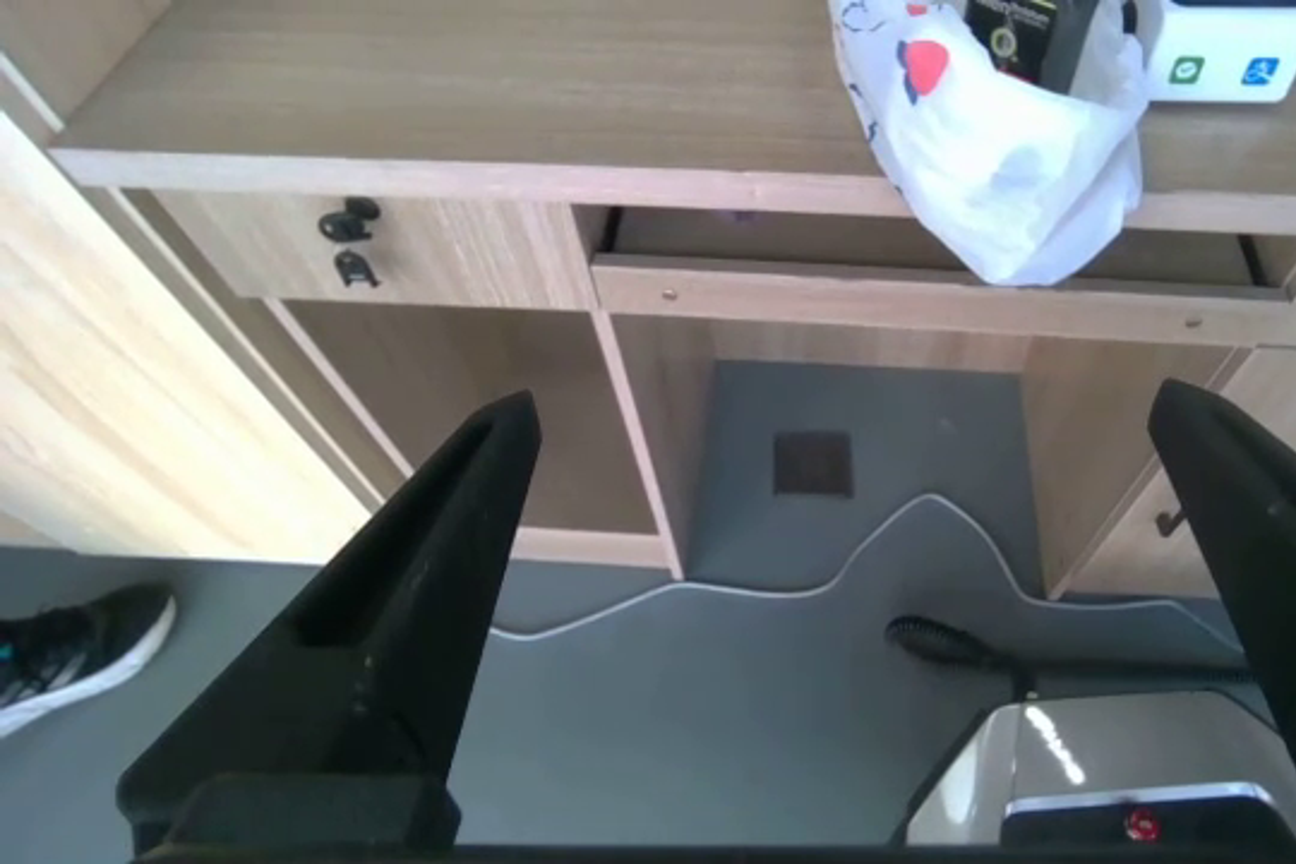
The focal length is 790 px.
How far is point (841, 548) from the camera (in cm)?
103.1
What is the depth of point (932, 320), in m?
0.555
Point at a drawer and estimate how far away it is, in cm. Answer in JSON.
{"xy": [457, 253], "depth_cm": 53.1}
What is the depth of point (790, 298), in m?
0.546
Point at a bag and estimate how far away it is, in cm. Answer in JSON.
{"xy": [1011, 157], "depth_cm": 35.3}
